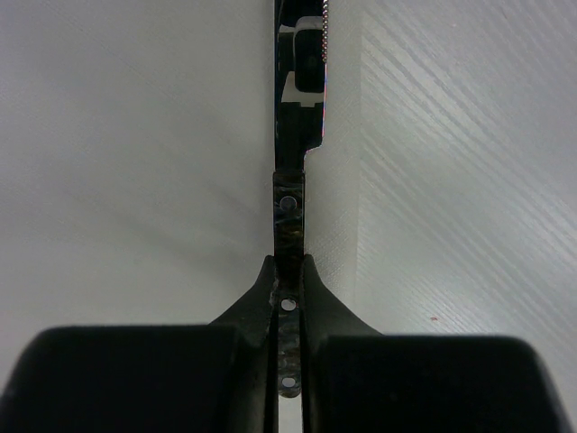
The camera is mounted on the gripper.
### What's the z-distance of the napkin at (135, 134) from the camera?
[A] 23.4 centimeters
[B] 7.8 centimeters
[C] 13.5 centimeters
[C]

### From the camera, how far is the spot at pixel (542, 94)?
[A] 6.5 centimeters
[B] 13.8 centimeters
[B]

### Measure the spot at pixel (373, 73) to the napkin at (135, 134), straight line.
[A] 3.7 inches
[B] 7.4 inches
[A]

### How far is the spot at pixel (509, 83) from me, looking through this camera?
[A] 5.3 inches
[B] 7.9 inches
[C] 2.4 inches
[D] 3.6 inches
[A]

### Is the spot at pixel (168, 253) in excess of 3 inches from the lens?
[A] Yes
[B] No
[A]

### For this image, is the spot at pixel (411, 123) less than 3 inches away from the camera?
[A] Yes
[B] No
[B]

